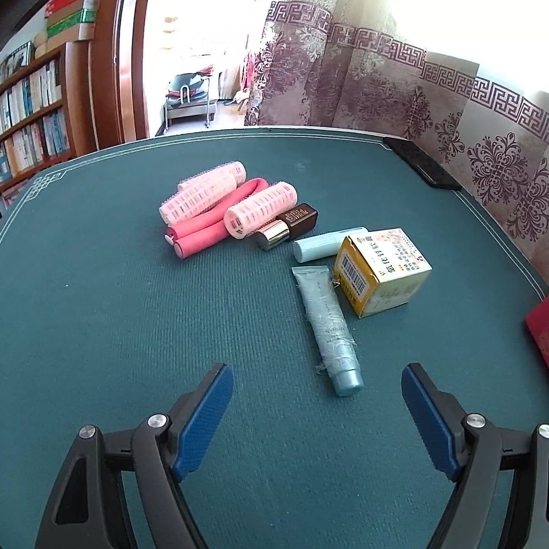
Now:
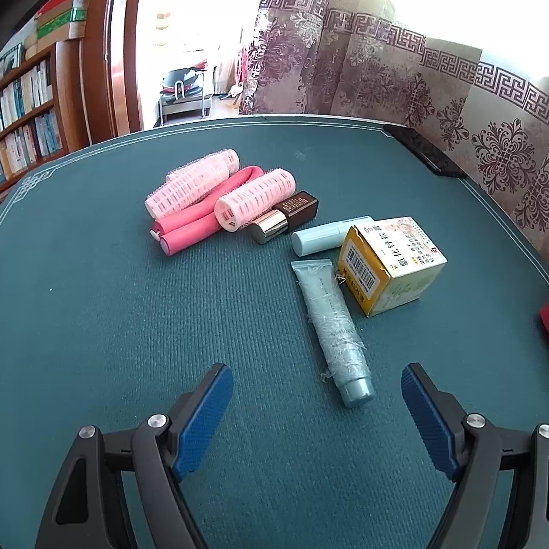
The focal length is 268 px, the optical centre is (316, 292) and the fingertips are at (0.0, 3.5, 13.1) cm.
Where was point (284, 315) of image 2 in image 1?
[284, 314]
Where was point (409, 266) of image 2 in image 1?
[396, 272]
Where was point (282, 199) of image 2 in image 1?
[284, 210]
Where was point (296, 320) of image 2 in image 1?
[295, 318]
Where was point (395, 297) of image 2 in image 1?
[384, 300]
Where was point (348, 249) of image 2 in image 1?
[342, 256]
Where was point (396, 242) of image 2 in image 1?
[385, 251]
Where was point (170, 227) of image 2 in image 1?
[183, 233]
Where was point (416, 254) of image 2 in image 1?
[403, 262]
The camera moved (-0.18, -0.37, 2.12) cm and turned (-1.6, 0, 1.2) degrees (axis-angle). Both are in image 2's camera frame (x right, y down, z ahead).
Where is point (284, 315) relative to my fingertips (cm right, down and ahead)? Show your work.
In image 1: (284, 314)
Lens distortion: small
Corrected for the turn = (284, 314) rotated by (1.6, 0, -1.2) degrees = (284, 307)
Parallax in y = 307 − 315 = -8 px, too small to triangulate
Estimated depth ≈ 16.9 cm
Right of the camera = (x − centre x) × depth ÷ focal length = (284 − 316) × 16.9 ÷ 268 = -2.0 cm
Down from the camera = (y − centre y) × depth ÷ focal length = (315 − 292) × 16.9 ÷ 268 = 1.5 cm
Offset = (right, down, depth) − fingertips = (-2.0, 1.5, 16.9) − (0.0, 3.5, 13.1) = (-2.0, -2.0, 3.8) cm
Would the fingertips close on that exact spot? no
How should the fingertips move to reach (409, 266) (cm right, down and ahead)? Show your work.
In image 1: (396, 272)
Lens distortion: too large to triangulate
Estimated depth ≈ 15.0 cm
Right of the camera ≈ 5.5 cm
Down from the camera ≈ -1.5 cm
Offset = (right, down, depth) − fingertips = (5.5, -1.5, 15.0) − (0.0, 3.5, 13.1) = (5.5, -5.0, 1.9) cm
Would the fingertips close on that exact spot? no
